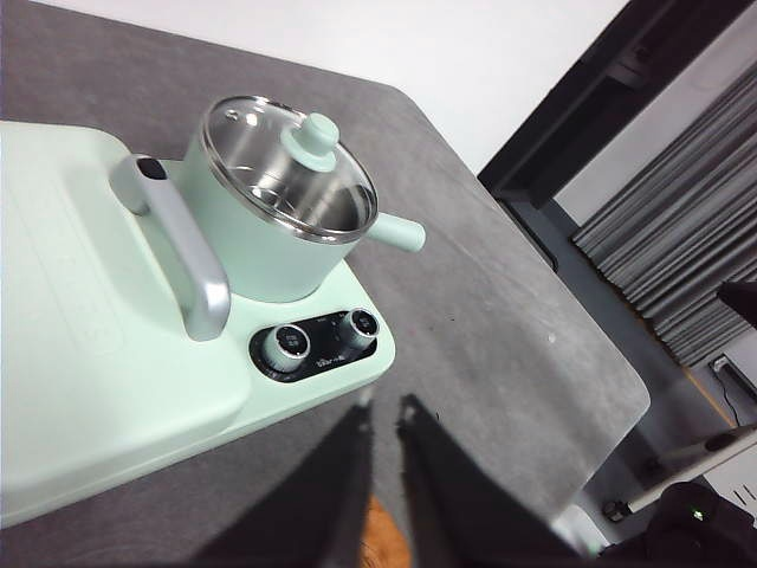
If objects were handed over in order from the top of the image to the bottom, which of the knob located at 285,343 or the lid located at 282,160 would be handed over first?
The lid

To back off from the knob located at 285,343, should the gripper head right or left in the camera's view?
Right

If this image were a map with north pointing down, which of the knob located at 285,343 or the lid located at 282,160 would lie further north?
The knob

